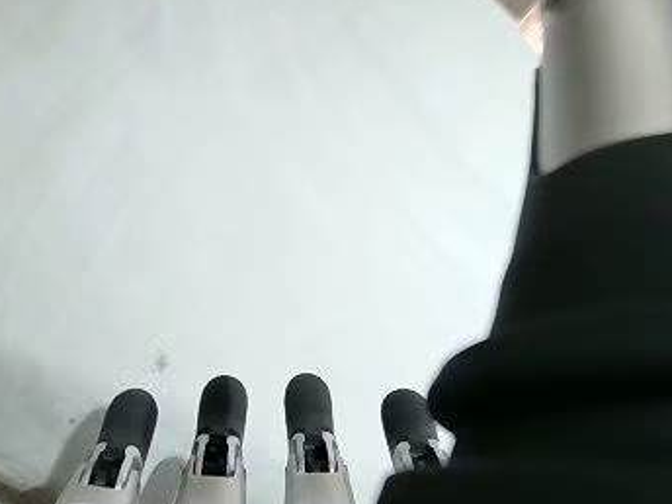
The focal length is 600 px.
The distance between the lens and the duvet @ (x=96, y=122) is 32 cm.
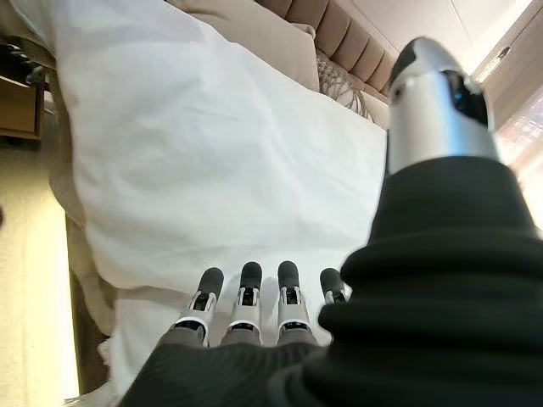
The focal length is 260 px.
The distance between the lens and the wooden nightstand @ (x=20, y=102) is 61 cm.
